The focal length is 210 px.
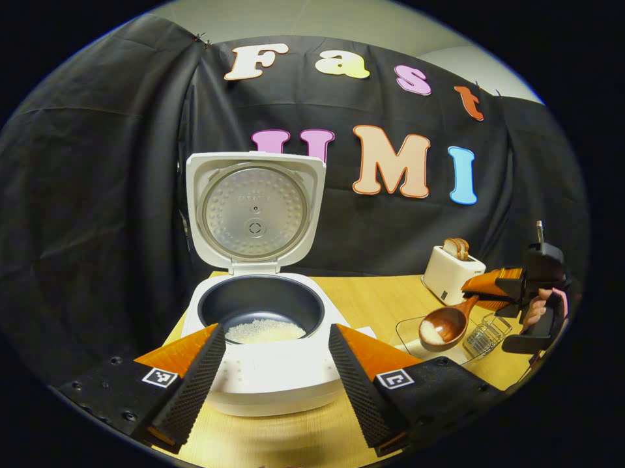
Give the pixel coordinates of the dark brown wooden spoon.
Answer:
(445, 323)

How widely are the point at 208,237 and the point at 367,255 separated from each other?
0.62m

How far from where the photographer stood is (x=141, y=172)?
1.429 feet

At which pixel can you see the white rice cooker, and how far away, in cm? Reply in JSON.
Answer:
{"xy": [270, 365], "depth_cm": 15.3}

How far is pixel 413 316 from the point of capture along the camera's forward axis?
49.2cm

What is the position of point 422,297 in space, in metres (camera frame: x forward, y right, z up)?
(0.591, 0.372, -0.228)

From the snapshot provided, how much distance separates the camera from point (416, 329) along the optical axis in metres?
0.44

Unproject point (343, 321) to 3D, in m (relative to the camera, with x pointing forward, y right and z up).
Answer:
(0.269, 0.047, -0.139)

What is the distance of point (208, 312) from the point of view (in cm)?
26.7

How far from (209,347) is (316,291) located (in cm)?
25.8

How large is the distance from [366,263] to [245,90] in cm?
91.7

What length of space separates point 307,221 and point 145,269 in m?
0.55

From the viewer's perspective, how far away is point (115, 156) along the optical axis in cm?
31.5

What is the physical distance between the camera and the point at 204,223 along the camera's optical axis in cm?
31.8

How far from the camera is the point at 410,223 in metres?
0.75

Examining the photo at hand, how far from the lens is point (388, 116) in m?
0.63

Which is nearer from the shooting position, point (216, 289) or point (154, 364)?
point (154, 364)

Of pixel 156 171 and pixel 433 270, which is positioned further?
pixel 433 270

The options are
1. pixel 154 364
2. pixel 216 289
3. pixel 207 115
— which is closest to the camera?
pixel 154 364
